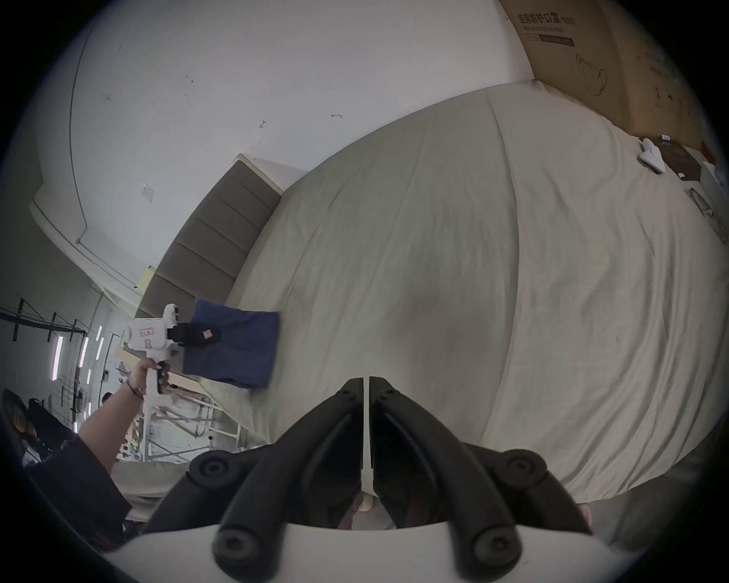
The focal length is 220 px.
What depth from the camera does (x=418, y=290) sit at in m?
0.298

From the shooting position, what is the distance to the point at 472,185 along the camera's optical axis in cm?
32.9

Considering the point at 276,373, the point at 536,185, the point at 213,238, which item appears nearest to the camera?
the point at 536,185

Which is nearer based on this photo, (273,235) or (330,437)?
(330,437)

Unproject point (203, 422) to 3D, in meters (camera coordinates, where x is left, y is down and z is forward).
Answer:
(1.539, 1.250, 1.427)

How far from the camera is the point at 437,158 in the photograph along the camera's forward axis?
1.402 feet

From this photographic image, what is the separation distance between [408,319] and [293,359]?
0.234 m

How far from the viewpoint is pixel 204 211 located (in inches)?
30.69

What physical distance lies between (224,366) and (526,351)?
0.542 m

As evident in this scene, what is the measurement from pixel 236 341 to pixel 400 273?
1.277ft

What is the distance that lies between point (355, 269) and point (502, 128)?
0.504 m

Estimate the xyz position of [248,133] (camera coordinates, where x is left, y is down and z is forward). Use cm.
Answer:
(62.9, -86.6, 85.4)

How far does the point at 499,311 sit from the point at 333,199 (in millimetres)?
577

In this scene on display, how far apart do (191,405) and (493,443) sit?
2.782 m

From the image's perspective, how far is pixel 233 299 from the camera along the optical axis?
30.50 inches

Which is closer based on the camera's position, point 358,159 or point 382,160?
point 382,160

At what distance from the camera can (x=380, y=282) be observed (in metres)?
0.348

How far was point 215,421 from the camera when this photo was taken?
1309mm

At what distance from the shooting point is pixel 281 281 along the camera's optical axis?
56.2 cm

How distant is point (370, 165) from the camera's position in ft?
2.010

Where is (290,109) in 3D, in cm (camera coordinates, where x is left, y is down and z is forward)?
(35.7, -88.1, 75.5)

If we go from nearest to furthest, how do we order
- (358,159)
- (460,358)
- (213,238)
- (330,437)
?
(330,437)
(460,358)
(358,159)
(213,238)

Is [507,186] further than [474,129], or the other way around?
[474,129]
